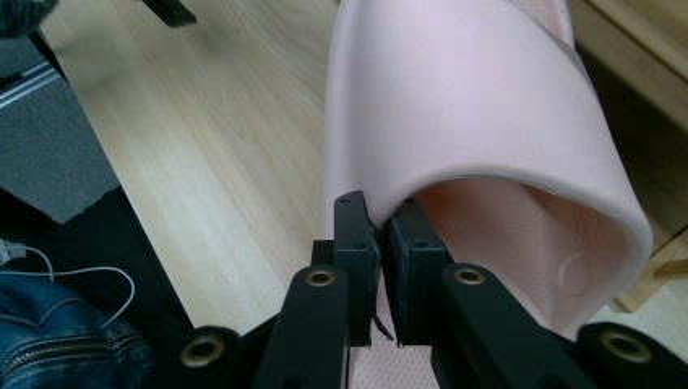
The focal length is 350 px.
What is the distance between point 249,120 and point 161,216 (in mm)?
126

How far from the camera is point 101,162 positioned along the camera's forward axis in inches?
43.98

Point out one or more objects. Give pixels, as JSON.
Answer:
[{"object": "slipper", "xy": [487, 122]}]

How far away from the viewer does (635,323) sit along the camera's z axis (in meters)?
0.286

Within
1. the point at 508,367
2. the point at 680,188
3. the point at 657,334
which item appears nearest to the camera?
the point at 508,367

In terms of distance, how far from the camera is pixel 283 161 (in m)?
0.346

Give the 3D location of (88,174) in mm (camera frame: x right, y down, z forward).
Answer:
(-807, -63, 1109)

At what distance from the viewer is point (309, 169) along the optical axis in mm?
342

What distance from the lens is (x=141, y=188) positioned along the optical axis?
0.345 m

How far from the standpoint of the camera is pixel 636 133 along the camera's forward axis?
1.081 feet

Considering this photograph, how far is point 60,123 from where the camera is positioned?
3.818ft

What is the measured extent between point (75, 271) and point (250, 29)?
0.330 meters

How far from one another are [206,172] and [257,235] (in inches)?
3.30

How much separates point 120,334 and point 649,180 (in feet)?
1.713

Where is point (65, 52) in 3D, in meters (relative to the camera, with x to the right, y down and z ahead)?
(-0.319, -0.163, 0.402)

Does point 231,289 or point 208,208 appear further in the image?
point 208,208

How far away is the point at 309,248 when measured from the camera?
0.318m

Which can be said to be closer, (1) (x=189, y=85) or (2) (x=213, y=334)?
(2) (x=213, y=334)
